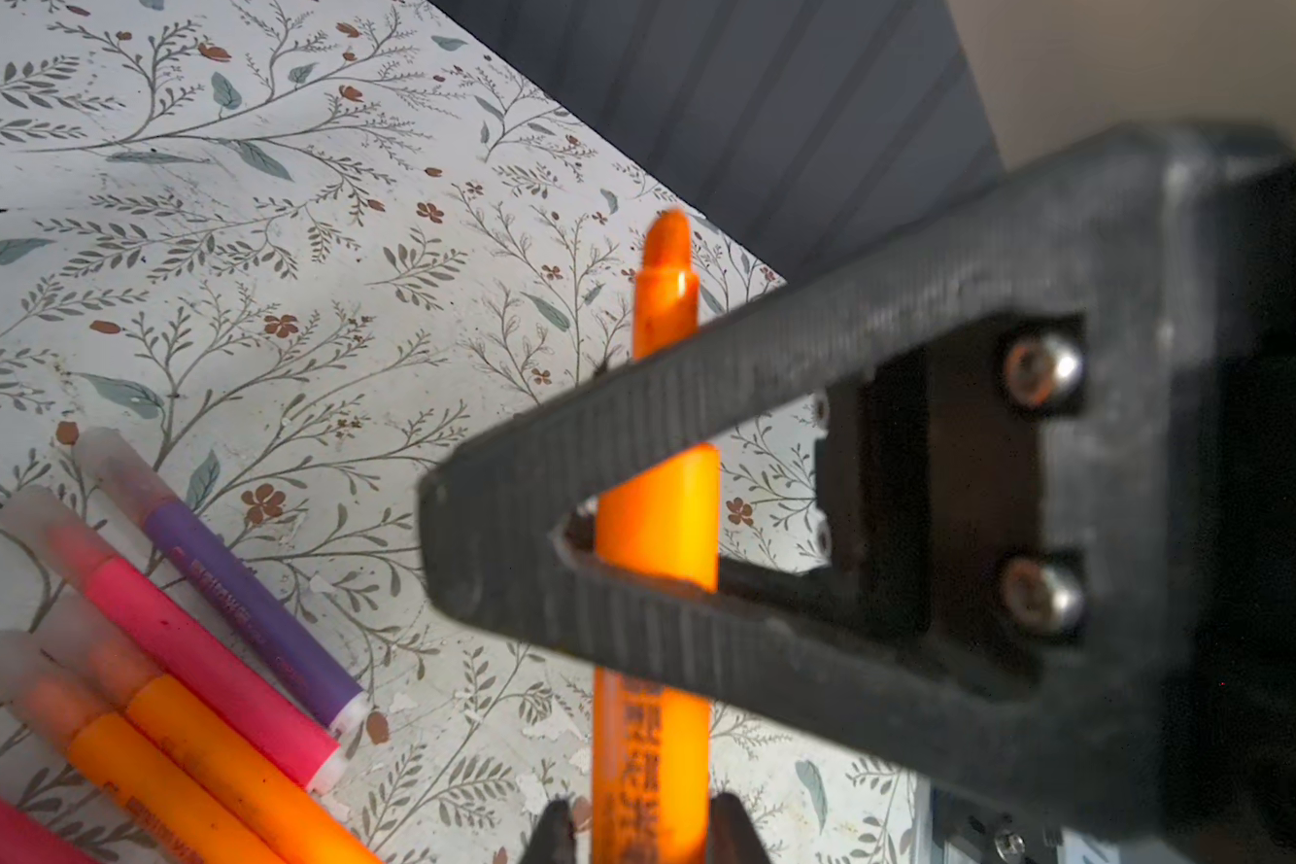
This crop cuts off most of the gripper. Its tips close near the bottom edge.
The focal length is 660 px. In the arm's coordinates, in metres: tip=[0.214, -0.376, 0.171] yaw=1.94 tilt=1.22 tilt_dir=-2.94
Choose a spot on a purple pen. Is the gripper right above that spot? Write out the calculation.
Purple pen: pixel (311, 673)
Going straight down, the gripper lands at: (634, 836)
Offset right in the picture: about -0.054 m
Offset up in the picture: about 0.071 m
Picture right, in the arm's axes = (cos(yaw), sin(yaw)) = (cos(1.94), sin(1.94)) = (-0.361, 0.933)
Picture up, in the arm's axes = (-sin(yaw), cos(yaw)) = (-0.933, -0.361)
Move = offset right * picture right + offset up * picture up = -0.054 * (-0.361, 0.933) + 0.071 * (-0.933, -0.361) = (-0.047, -0.076) m
Goal = tip + move = (0.214, -0.376) + (-0.047, -0.076) = (0.167, -0.452) m
Distance to move = sqrt((-0.047)^2 + (-0.076)^2) = 0.089 m
Lined up (within 0.02 m)? 0.089 >= 0.02, so no
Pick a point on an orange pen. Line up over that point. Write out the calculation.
Orange pen: pixel (654, 533)
Going straight down, the gripper lands at: (634, 836)
Offset right in the picture: about -0.012 m, after correcting for the viewing angle (in raw pixels, the point is right of the landing spot)
Offset up in the picture: about 0.024 m
Picture right, in the arm's axes = (cos(yaw), sin(yaw)) = (cos(1.94), sin(1.94)) = (-0.361, 0.933)
Picture up, in the arm's axes = (-sin(yaw), cos(yaw)) = (-0.933, -0.361)
Move = offset right * picture right + offset up * picture up = -0.012 * (-0.361, 0.933) + 0.024 * (-0.933, -0.361) = (-0.018, -0.020) m
Goal = tip + move = (0.214, -0.376) + (-0.018, -0.020) = (0.196, -0.396) m
Distance to move = sqrt((-0.018)^2 + (-0.020)^2) = 0.027 m
Already lined up (within 0.02 m)? 0.027 >= 0.02, so no
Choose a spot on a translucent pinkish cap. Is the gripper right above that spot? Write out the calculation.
Translucent pinkish cap: pixel (110, 460)
Going straight down, the gripper lands at: (634, 836)
Offset right in the picture: about -0.137 m
Offset up in the picture: about 0.130 m
Picture right, in the arm's axes = (cos(yaw), sin(yaw)) = (cos(1.94), sin(1.94)) = (-0.361, 0.933)
Picture up, in the arm's axes = (-sin(yaw), cos(yaw)) = (-0.933, -0.361)
Move = offset right * picture right + offset up * picture up = -0.137 * (-0.361, 0.933) + 0.130 * (-0.933, -0.361) = (-0.072, -0.175) m
Goal = tip + move = (0.214, -0.376) + (-0.072, -0.175) = (0.142, -0.551) m
Distance to move = sqrt((-0.072)^2 + (-0.175)^2) = 0.189 m
Lined up (within 0.02 m)? 0.189 >= 0.02, so no
